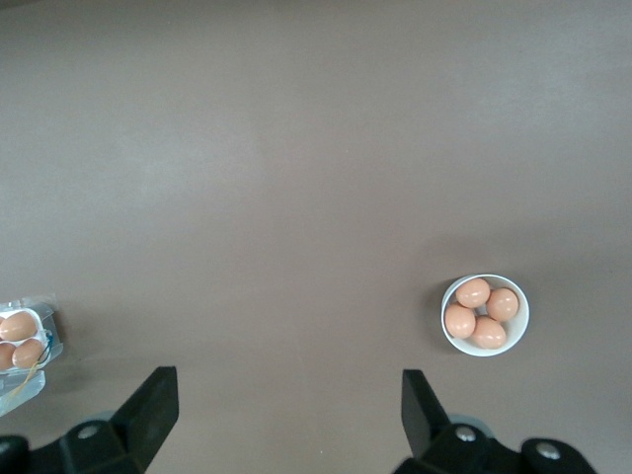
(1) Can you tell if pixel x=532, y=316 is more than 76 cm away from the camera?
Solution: no
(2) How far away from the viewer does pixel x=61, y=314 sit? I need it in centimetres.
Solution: 61 cm
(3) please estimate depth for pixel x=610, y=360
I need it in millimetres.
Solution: 561 mm
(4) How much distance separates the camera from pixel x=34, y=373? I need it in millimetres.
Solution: 586 mm
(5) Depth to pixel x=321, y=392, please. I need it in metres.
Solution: 0.60 m
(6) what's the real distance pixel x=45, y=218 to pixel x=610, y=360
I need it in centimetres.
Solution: 88 cm
